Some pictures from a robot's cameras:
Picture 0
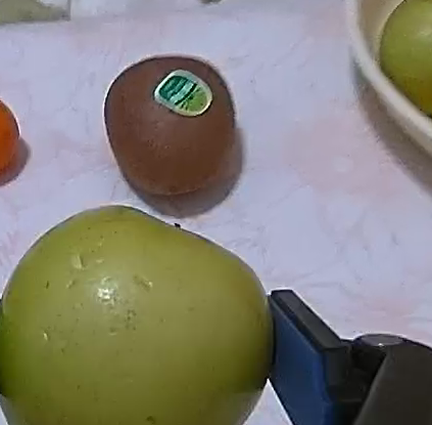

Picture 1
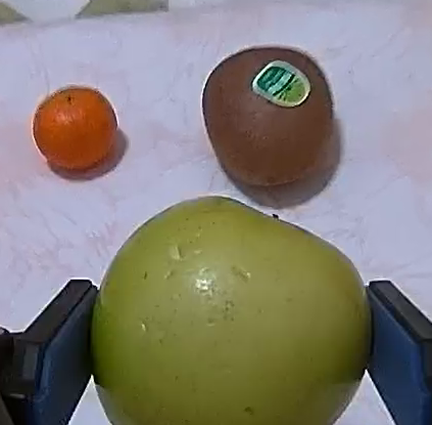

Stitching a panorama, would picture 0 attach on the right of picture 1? yes
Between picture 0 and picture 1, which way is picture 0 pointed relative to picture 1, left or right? right
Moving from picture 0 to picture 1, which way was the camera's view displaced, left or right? left
